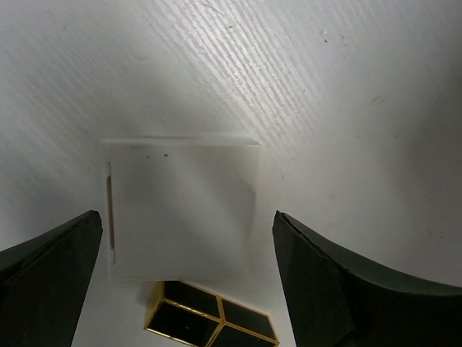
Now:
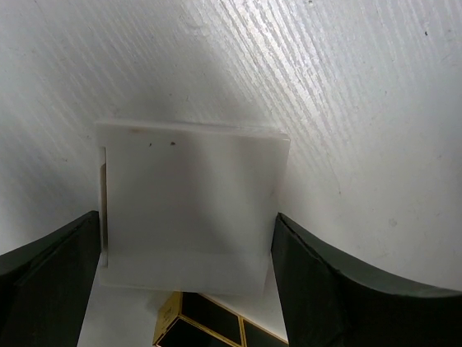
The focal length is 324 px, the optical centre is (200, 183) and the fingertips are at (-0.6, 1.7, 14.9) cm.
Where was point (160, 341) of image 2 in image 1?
[149, 324]
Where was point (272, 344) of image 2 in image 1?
[248, 316]
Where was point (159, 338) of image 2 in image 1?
[148, 321]
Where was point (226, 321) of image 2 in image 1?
[206, 301]
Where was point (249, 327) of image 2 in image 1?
[226, 304]
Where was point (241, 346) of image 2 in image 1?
[220, 319]
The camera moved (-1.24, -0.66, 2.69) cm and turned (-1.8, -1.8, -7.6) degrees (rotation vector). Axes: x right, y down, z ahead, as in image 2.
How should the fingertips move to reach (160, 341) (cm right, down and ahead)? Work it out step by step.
Same point in image 1: (149, 324)
Lens distortion: small
Without the rotation = (149, 324) rotated by (1.8, 1.8, 7.6) degrees = (143, 304)
Parallax in y = 304 - 341 = -37 px
Pixels from centre = 304 - 183 = 121 px
Depth = (focal length * move down - pixels from centre * move ahead) / parallax = (324 * (-0.66) - 121 * 2.69) / (-37) = (-213.84 - 325.49) / (-37) = -539.33 / (-37) = 14.6 cm
Right of the camera = (x - centre x) * depth / focal length = (160 - 200) * 14.6 / 324 = -1.8 cm
Down from the camera = (y - centre y) * depth / focal length = (341 - 183) * 14.6 / 324 = 7.1 cm
From the fingertips = (right, down, depth) - fingertips = (-1.8, 7.1, 14.6) - (-0.6, 1.7, 14.9) = (-1.2, 5.4, -0.3) cm
Would the fingertips close on that exact spot? no
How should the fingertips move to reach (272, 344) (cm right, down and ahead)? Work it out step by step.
Same point in image 1: (248, 316)
Lens distortion: small
Without the rotation = (248, 316) rotated by (1.8, 1.8, 7.6) degrees = (241, 311)
Parallax in y = 311 - 344 = -33 px
Pixels from centre = 311 - 183 = 128 px
Depth = (focal length * move down - pixels from centre * move ahead) / parallax = (324 * (-0.66) - 128 * 2.69) / (-33) = (-213.84 - 344.32) / (-33) = -558.16 / (-33) = 16.9 cm
Right of the camera = (x - centre x) * depth / focal length = (272 - 200) * 16.9 / 324 = 3.8 cm
Down from the camera = (y - centre y) * depth / focal length = (344 - 183) * 16.9 / 324 = 8.4 cm
From the fingertips = (right, down, depth) - fingertips = (3.8, 8.4, 16.9) - (-0.6, 1.7, 14.9) = (4.4, 6.7, 2.0) cm
Would the fingertips close on that exact spot? no
